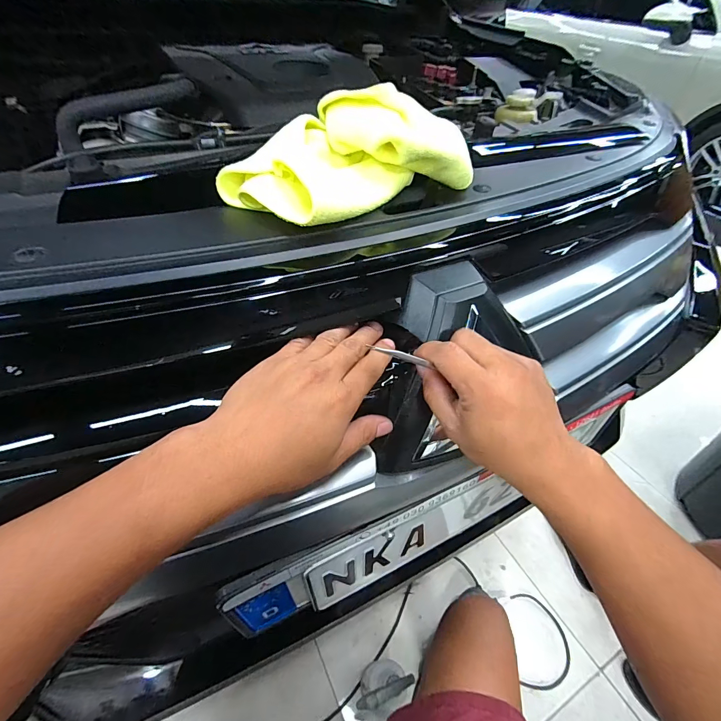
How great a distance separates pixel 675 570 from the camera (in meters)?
0.218

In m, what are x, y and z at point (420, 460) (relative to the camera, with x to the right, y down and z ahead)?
(0.054, 0.089, 0.320)

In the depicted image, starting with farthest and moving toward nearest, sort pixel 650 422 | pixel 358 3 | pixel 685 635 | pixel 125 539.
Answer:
1. pixel 650 422
2. pixel 358 3
3. pixel 685 635
4. pixel 125 539

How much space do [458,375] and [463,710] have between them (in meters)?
0.496

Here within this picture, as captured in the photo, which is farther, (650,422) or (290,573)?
(650,422)

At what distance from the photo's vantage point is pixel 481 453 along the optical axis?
0.823ft

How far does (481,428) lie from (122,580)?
21.9cm

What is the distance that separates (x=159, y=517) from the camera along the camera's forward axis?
185 millimetres

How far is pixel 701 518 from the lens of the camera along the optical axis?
3.431ft

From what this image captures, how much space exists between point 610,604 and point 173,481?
0.948 feet

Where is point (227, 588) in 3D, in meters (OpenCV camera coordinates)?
(-0.110, 0.188, 0.296)

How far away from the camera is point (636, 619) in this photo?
22.4cm

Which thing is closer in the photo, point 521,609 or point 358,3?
point 521,609

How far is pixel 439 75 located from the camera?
0.904 meters

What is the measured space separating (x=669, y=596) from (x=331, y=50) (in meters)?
1.099

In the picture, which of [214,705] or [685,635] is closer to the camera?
[685,635]

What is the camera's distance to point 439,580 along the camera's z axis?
1.009 m

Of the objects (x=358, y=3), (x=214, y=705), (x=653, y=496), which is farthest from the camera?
(x=653, y=496)

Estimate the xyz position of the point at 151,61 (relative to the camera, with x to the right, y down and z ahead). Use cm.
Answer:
(-51.7, -73.9, 88.7)

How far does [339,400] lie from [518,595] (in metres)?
1.051

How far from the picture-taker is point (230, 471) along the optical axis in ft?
0.664

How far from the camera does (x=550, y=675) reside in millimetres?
851

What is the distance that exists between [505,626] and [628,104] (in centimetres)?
87.1
